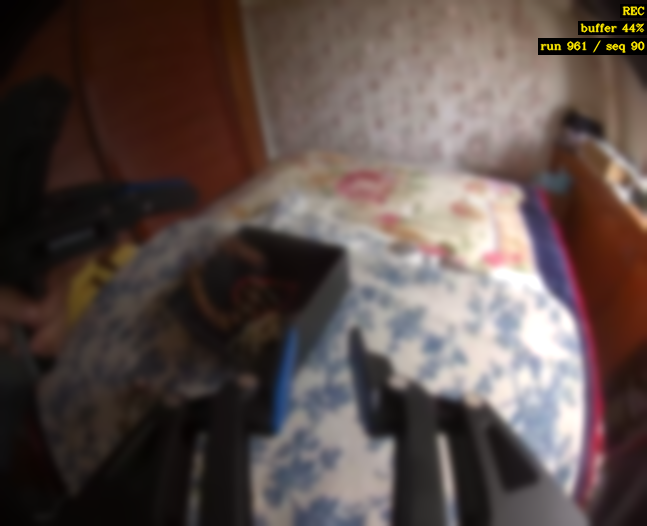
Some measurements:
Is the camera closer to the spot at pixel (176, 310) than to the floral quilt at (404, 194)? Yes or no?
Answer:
yes
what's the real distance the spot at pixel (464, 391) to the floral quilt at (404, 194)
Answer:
93.4 centimeters
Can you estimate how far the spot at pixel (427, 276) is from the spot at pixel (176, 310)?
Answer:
26.1 centimeters
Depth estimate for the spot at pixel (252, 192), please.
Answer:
100.5 centimeters
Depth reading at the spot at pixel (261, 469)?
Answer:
14.0 centimeters
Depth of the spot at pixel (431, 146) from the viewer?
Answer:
160.7 centimeters
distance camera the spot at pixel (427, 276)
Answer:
25.5 centimeters
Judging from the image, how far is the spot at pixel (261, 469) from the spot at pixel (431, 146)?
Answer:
204.7 centimeters
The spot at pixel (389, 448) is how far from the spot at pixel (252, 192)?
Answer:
104.3 centimeters
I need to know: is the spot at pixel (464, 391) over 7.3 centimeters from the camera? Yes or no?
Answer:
yes
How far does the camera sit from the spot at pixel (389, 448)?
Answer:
14.3 centimeters
